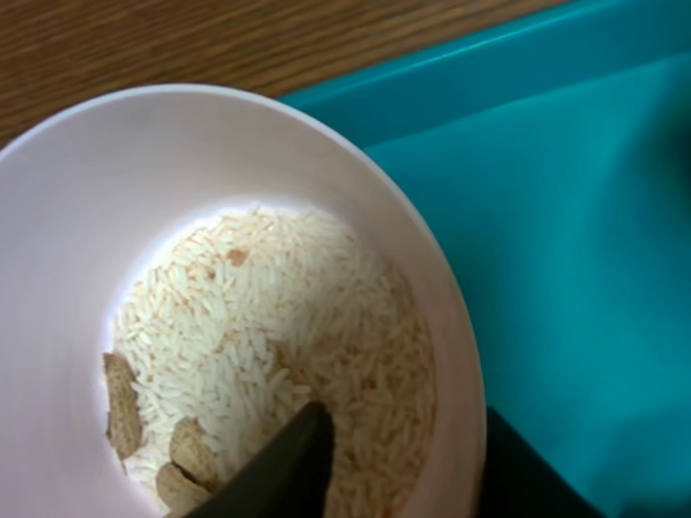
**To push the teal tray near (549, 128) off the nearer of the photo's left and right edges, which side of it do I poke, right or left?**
left

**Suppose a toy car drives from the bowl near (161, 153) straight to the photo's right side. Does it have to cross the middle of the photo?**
yes

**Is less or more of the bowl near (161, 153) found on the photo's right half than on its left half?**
less

